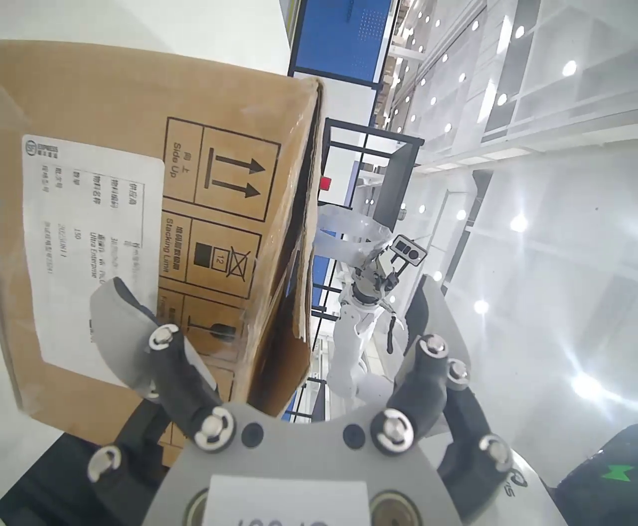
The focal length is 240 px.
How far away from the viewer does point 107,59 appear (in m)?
0.089

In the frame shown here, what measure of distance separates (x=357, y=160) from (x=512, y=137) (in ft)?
9.500

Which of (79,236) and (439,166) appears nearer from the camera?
(79,236)

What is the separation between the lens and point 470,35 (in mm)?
4500

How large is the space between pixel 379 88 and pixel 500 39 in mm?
3493

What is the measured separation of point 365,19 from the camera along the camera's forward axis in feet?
7.891

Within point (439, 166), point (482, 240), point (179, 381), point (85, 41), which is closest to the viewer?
point (179, 381)

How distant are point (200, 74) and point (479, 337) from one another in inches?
214.93

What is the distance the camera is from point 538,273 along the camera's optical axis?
3.507 m

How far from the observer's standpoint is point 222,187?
0.100 meters

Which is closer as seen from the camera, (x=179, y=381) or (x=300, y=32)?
(x=179, y=381)

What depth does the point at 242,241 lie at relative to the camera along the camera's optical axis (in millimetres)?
106

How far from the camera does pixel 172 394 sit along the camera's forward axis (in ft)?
0.218

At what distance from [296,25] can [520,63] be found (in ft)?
12.759

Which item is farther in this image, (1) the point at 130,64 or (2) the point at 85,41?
(2) the point at 85,41

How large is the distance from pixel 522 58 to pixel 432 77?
2.307 meters

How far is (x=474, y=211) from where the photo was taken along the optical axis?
4.673 m

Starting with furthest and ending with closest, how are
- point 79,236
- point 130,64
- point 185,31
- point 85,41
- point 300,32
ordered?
1. point 300,32
2. point 185,31
3. point 85,41
4. point 79,236
5. point 130,64

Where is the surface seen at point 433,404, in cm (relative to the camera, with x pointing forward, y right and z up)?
(6.2, 3.4, -3.7)

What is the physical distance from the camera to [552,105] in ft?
10.286

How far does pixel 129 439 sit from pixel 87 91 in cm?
13.5

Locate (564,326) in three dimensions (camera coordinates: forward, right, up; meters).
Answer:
(3.148, 3.728, -0.842)

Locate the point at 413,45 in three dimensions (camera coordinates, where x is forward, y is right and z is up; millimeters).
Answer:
(5271, 2557, 5226)
